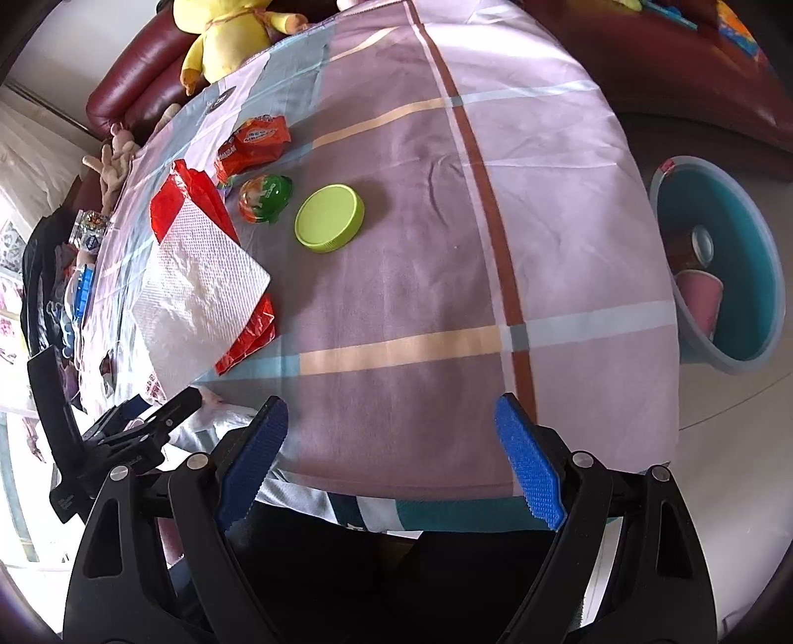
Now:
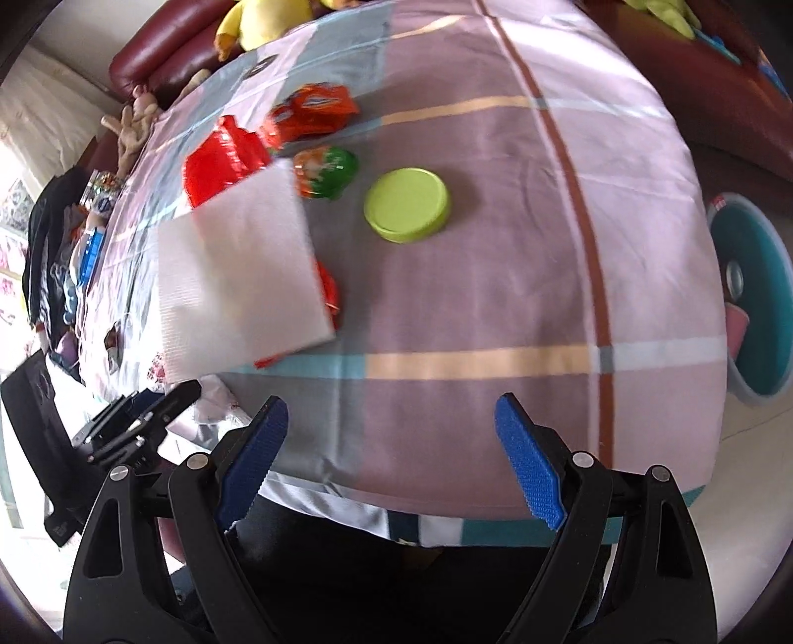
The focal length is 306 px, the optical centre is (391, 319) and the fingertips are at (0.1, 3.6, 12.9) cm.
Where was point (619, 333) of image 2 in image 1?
[532, 310]
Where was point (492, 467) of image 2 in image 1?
[410, 448]
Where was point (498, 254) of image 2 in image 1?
[404, 251]
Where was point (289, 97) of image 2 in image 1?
[233, 133]
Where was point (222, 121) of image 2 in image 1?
[174, 165]
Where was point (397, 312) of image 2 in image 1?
[322, 314]
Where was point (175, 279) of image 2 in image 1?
[147, 303]
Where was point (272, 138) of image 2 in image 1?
[221, 173]
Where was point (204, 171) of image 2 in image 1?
[165, 211]
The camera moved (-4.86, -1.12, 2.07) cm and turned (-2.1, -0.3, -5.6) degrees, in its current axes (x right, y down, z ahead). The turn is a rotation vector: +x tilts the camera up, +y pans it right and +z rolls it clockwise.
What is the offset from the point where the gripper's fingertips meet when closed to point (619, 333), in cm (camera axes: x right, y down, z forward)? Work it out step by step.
Match in image 1: (532, 310)
Lens distortion: too large to triangulate
Depth ≈ 13.6 cm
Right of the camera ≈ 12.8 cm
Down from the camera ≈ 0.8 cm
From the fingertips = (right, down, depth) - fingertips = (12.8, 0.8, 13.6) - (0.1, 3.6, 12.9) = (12.7, -2.8, 0.7) cm
Would the fingertips close on that exact spot? no
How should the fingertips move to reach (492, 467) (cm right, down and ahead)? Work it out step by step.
Match in image 1: (410, 448)
Lens distortion: too large to triangulate
Depth ≈ 14.3 cm
Right of the camera ≈ 5.4 cm
Down from the camera ≈ 7.9 cm
From the fingertips = (right, down, depth) - fingertips = (5.4, 7.9, 14.3) - (0.1, 3.6, 12.9) = (5.3, 4.3, 1.4) cm
Would the fingertips close on that exact spot? no
